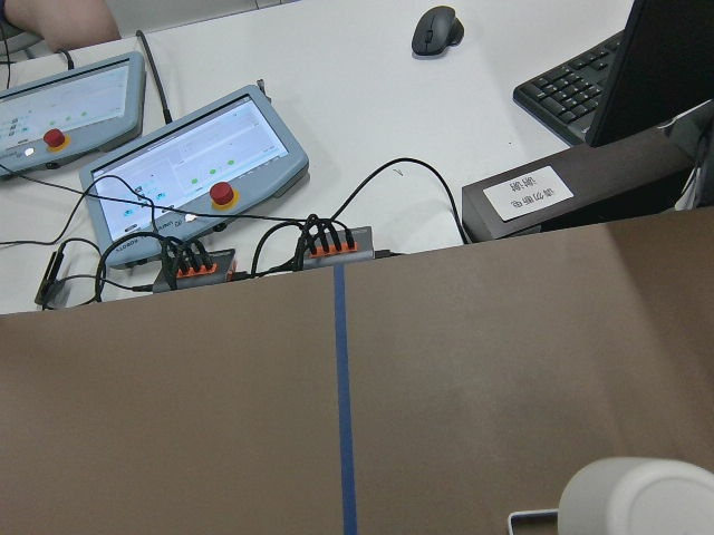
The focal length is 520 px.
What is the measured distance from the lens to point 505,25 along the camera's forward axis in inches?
32.62

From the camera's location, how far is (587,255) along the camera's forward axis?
0.458 metres

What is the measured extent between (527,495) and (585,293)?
0.174m

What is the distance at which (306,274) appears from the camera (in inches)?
19.65

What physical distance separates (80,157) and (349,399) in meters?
0.649

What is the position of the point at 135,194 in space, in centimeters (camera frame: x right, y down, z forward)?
(-30.8, -9.9, 71.4)

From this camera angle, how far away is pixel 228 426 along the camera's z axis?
1.409 ft

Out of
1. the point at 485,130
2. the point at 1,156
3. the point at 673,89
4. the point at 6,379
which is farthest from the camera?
the point at 1,156

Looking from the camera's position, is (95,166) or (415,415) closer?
(415,415)

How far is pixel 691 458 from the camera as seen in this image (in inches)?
14.09

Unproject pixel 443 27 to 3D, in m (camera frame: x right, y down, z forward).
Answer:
(0.132, -0.372, 0.803)

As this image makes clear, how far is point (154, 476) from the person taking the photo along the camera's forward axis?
0.417m

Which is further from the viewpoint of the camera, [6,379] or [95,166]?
[95,166]

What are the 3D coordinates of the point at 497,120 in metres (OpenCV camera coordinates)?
(0.192, -0.201, 0.714)

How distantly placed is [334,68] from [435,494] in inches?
26.97

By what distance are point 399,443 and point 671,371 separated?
0.214 meters

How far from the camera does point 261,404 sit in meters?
0.436

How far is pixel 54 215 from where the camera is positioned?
0.764m

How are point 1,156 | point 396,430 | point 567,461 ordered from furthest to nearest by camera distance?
point 1,156, point 396,430, point 567,461

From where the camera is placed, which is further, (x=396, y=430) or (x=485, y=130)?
(x=485, y=130)

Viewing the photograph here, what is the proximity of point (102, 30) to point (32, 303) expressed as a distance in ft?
2.187

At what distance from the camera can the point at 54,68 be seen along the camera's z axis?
987 millimetres

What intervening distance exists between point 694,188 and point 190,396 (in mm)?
579
